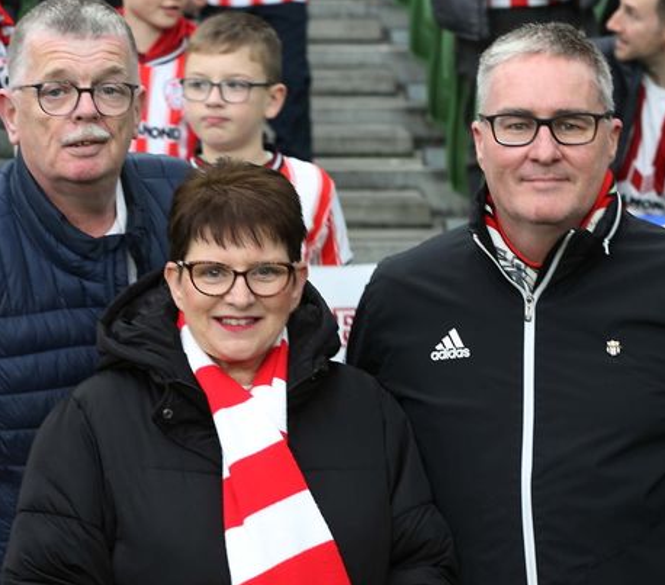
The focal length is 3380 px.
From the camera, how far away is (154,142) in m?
8.88

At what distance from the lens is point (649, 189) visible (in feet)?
33.2

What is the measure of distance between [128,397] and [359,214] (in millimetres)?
7965

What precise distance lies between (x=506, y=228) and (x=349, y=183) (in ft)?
25.9

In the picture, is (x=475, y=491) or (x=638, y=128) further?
(x=638, y=128)

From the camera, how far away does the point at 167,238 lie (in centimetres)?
571

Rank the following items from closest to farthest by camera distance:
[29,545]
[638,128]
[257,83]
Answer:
[29,545]
[257,83]
[638,128]

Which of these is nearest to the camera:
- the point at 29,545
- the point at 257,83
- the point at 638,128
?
the point at 29,545

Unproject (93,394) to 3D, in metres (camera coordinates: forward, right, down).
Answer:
(5.11, -0.36, 0.15)

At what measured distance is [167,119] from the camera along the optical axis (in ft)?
29.5

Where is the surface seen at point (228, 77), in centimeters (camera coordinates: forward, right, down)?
(785, -24, -50)

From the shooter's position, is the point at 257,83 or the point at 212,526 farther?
the point at 257,83

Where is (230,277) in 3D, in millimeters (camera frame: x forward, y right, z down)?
(5087, -154, -22)

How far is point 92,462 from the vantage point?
5.02m

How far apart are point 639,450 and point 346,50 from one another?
1003cm

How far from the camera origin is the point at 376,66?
49.2 feet

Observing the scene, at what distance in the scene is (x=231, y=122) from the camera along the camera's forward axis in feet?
25.7

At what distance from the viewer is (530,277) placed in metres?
5.41

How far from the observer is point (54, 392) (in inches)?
221

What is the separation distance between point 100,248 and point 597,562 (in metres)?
1.08

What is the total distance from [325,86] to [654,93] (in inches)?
182

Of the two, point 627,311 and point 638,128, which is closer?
point 627,311

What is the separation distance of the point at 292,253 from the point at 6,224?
0.67 meters
